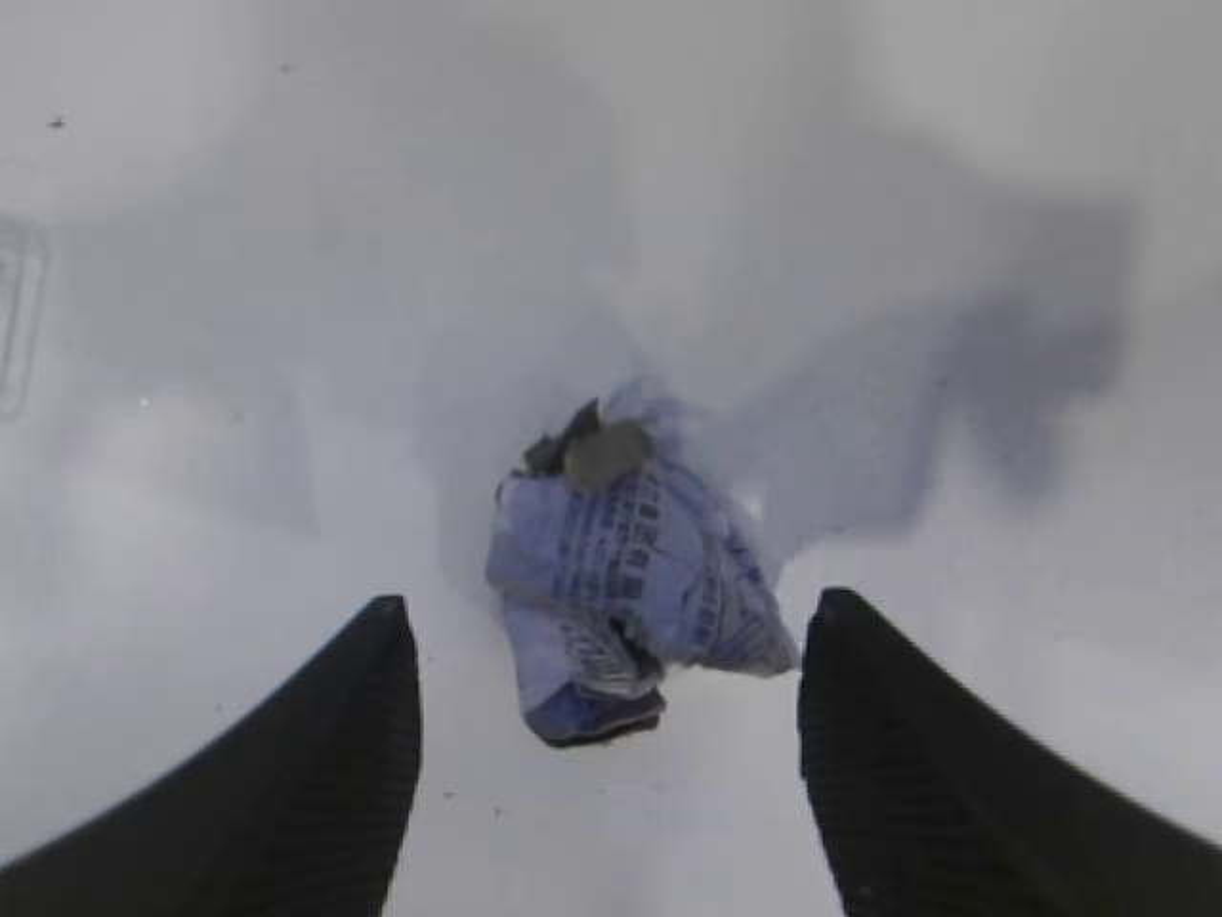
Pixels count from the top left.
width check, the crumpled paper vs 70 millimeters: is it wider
no
